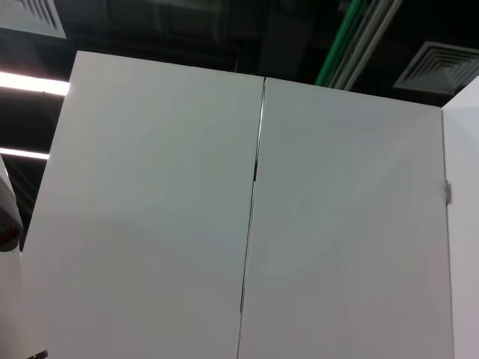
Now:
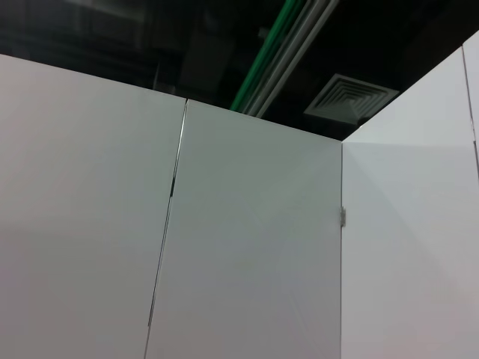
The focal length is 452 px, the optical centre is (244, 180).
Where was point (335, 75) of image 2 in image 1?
[426, 42]
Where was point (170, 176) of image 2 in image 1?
[252, 159]
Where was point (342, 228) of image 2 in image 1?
[448, 205]
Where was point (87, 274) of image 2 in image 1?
[177, 262]
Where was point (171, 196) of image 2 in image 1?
[254, 180]
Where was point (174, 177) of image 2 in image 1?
[256, 160]
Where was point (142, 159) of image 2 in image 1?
[223, 143]
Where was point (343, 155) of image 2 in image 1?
[443, 123]
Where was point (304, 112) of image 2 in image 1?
[394, 86]
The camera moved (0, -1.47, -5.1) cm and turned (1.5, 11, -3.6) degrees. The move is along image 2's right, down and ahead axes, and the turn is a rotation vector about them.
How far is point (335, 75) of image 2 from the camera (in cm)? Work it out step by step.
Match in image 1: (426, 42)
Lens distortion: small
Corrected for the turn = (426, 42) rotated by (-1.5, -11, 3.6) degrees = (338, 71)
Shift in y = 71 - 75 = -4 px, too small to triangulate
Estimated depth ~ 336.6 cm
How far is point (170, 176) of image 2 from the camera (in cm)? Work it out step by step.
Match in image 1: (252, 159)
Lens distortion: small
Corrected for the turn = (252, 159) rotated by (-1.5, -11, 3.6) degrees = (165, 168)
Shift in y = 168 - 176 = -8 px, too small to triangulate
Estimated depth ~ 93.3 cm
